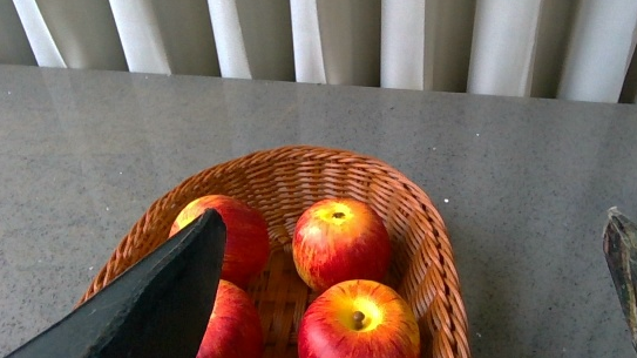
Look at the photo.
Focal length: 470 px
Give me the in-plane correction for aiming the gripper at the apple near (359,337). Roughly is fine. Jog 1 cm left and 15 cm down.
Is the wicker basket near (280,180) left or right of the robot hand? Left, no doubt.
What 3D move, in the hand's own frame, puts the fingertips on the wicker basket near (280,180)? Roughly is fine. Move 9 cm left, 19 cm down and 27 cm forward.
